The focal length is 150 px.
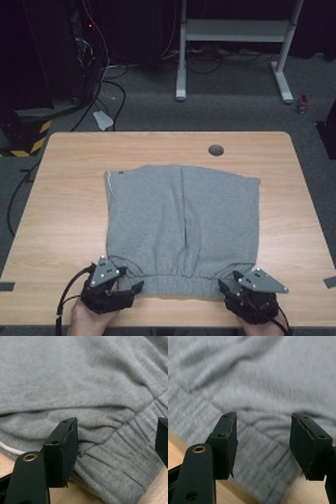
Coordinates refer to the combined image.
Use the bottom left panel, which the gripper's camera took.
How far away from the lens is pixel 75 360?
15.0cm

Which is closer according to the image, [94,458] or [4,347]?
[94,458]

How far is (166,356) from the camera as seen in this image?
0.520 ft

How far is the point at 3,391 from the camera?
0.121 meters

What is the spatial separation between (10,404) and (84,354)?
0.088m

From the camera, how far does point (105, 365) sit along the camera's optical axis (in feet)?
0.470

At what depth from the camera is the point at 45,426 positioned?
100mm

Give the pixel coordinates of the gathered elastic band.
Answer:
[118,451]

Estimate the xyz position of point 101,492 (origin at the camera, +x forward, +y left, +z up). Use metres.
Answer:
(0.080, -0.010, -0.039)

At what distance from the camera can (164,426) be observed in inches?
3.16

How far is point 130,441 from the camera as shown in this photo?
95 mm

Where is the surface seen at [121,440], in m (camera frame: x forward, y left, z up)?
(0.096, -0.024, -0.013)

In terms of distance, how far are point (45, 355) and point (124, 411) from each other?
9.7cm

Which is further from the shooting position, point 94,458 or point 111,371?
point 111,371

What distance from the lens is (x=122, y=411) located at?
0.109 meters

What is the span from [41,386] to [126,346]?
0.328 ft

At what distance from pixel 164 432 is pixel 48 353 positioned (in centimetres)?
12.8

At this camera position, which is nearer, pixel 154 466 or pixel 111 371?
pixel 154 466
